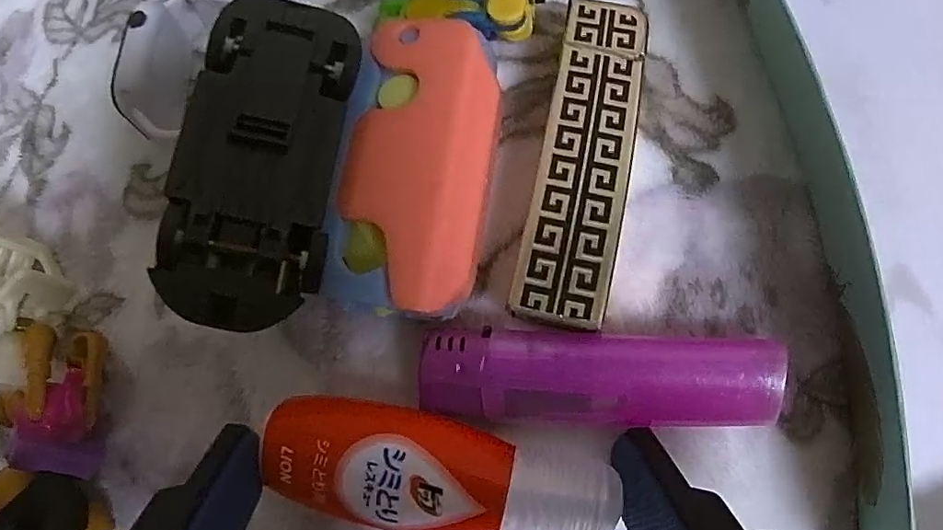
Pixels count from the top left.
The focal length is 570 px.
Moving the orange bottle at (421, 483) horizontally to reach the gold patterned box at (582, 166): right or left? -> Right
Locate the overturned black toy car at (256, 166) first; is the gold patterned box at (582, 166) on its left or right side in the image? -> Right
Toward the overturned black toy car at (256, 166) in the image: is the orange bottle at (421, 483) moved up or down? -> Up
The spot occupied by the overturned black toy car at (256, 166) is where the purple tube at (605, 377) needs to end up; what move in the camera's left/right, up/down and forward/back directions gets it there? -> 7.0 cm to the left, 4.2 cm up, 0.1 cm forward
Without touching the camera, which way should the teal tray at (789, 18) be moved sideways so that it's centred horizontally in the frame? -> Left
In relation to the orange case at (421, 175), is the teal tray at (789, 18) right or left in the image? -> Right
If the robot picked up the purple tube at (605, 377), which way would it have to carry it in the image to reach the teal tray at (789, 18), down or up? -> Up
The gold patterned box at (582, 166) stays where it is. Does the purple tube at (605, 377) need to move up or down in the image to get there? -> Up
